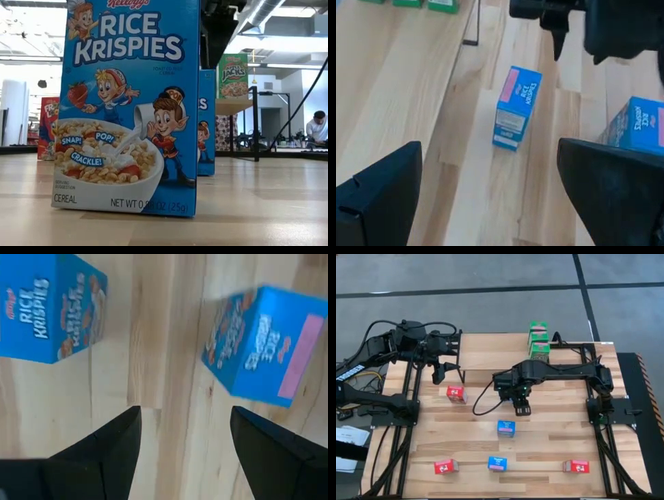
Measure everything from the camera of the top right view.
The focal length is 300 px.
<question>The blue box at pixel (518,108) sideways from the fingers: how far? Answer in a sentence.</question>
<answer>The lateral move that lines the hand up with the blue box at pixel (518,108) is 0.06 m right.</answer>
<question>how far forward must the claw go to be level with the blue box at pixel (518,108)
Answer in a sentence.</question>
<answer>The remaining forward travel before the fingers are even with the blue box at pixel (518,108) is 0.26 m.</answer>
